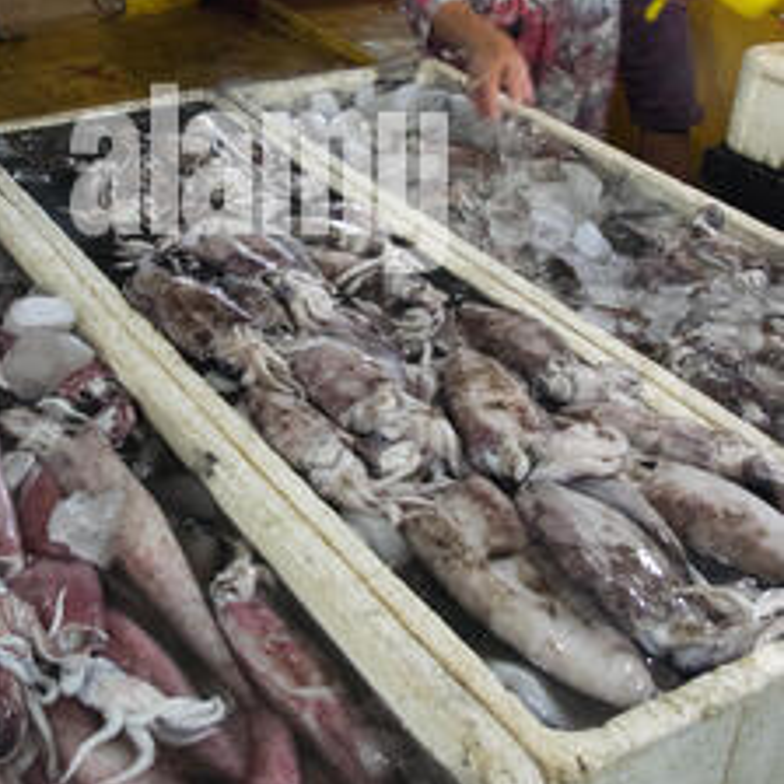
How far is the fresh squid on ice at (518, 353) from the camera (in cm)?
226.0
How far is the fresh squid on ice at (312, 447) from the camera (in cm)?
194.6
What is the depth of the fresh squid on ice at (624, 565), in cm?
167.7
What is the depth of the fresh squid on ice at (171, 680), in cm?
155.6
